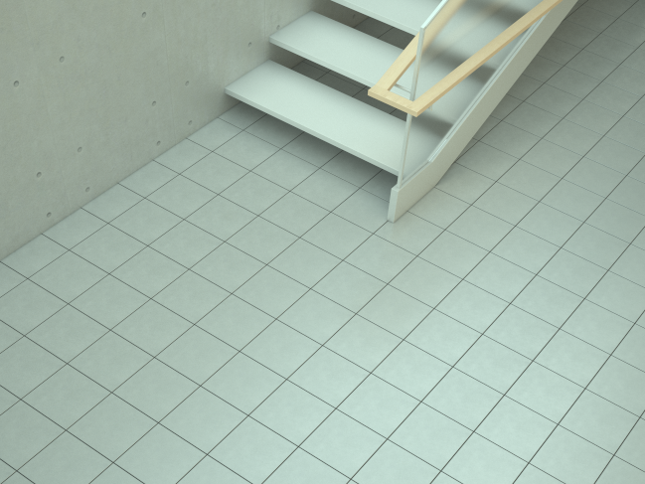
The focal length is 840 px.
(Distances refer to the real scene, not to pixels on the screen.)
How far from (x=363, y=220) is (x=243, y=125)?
1.24m

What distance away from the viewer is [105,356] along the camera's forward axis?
14.9 ft

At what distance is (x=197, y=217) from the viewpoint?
5496 mm

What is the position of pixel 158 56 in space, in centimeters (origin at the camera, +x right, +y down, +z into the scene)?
(-98, -105, 564)

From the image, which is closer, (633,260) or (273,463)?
(273,463)

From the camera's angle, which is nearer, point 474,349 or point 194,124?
point 474,349

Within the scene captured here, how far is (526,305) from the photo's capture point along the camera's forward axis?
505 centimetres

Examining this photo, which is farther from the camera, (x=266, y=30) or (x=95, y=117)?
(x=266, y=30)

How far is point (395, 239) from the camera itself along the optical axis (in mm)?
5443

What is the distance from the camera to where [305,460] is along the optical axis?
160 inches

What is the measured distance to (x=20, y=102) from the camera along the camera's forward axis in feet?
16.0

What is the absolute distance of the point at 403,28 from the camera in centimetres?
642

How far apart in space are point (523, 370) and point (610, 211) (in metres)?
1.62

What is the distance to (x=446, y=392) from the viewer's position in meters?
4.48

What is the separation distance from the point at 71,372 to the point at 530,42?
147 inches

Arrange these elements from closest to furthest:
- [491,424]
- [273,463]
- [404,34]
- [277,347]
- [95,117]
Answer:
[273,463] < [491,424] < [277,347] < [95,117] < [404,34]

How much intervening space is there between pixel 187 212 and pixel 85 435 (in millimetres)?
1817

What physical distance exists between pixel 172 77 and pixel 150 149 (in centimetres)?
45

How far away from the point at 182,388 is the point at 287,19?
317 centimetres

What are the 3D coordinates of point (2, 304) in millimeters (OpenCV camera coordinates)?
(-1776, 338, 4804)

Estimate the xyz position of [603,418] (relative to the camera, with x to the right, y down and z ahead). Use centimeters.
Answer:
(148, 90, 439)

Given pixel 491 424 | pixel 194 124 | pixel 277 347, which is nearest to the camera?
pixel 491 424

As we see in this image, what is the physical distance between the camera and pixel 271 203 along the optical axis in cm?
564
